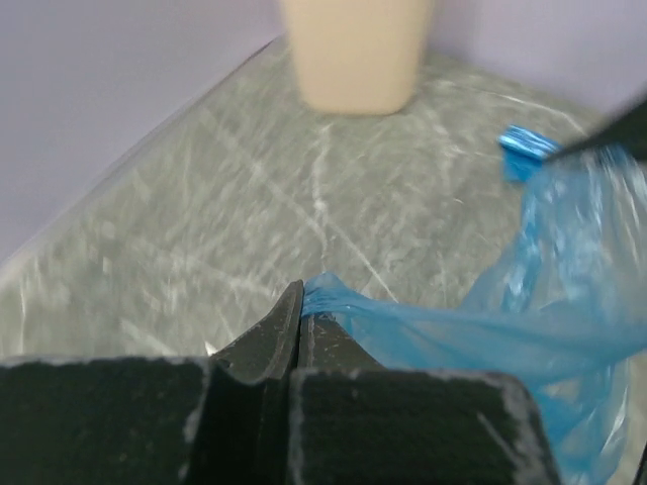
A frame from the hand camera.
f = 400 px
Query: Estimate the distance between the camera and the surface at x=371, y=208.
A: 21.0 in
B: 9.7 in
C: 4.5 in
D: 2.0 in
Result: A: 21.0 in
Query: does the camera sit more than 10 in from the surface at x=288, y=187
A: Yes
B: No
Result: A: Yes
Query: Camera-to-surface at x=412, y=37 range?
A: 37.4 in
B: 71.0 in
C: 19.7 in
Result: C: 19.7 in
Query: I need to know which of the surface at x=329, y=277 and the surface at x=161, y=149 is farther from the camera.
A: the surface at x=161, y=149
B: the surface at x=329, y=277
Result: A: the surface at x=161, y=149
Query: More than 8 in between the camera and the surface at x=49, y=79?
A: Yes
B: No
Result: A: Yes
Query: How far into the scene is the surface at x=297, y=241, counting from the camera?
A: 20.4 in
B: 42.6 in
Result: A: 20.4 in
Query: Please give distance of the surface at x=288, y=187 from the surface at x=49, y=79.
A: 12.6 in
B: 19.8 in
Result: A: 12.6 in
